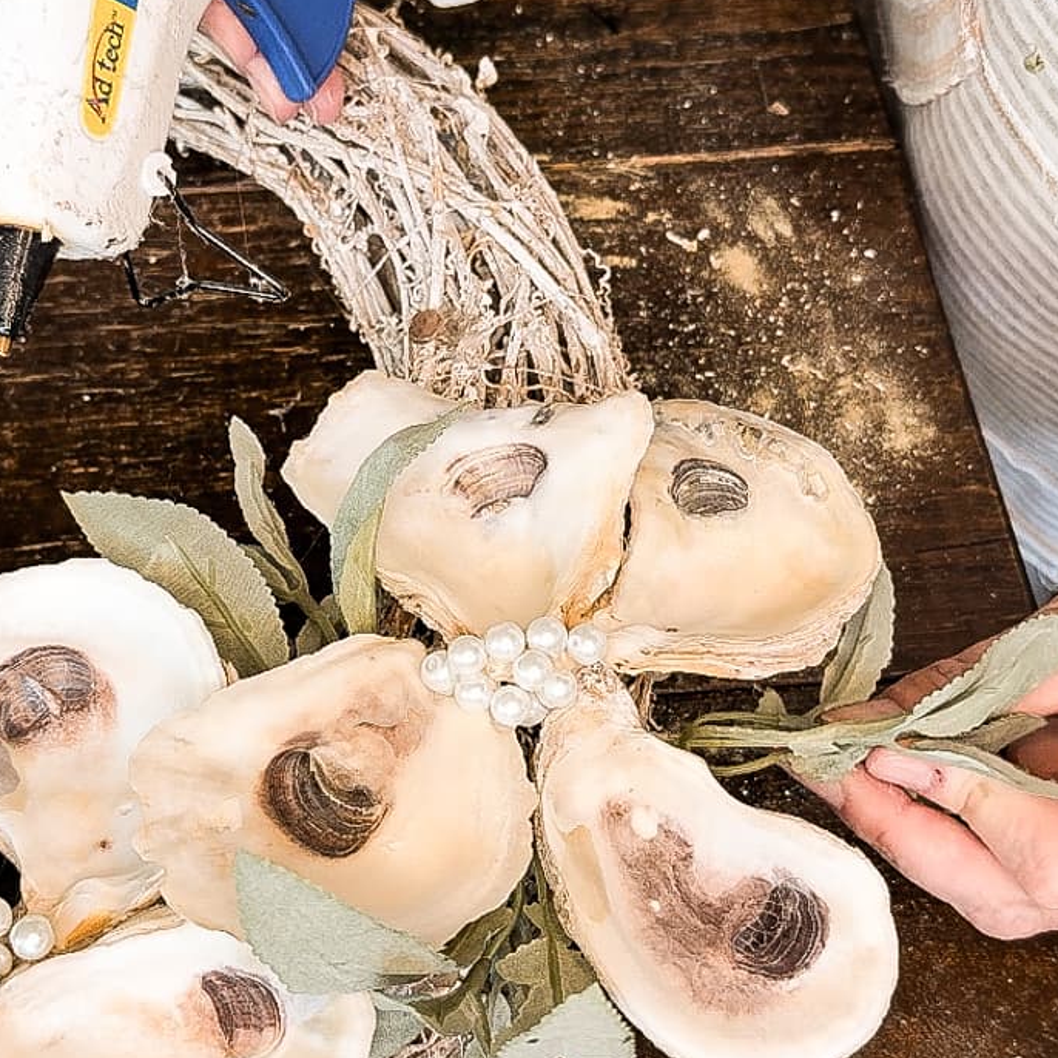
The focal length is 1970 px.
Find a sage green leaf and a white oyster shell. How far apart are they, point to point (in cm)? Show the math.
Sage green leaf: pixel (190, 569), depth ≈ 46.3 cm
White oyster shell: pixel (338, 793), depth ≈ 43.1 cm
Gap across the image ≈ 6.2 cm
Depth gap = 46.3 - 43.1 = 3.2 cm
Straight-line distance = sqrt(gap across the image^2 + depth gap^2) = sqrt(6.2^2 + 3.2^2) = 7.0 cm
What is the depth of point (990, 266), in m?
0.64
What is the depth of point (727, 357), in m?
0.62
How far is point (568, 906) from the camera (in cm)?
43.4
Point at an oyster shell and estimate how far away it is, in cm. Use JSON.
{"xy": [707, 901], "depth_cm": 43.9}
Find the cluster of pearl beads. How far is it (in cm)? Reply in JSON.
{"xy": [515, 668], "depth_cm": 44.1}
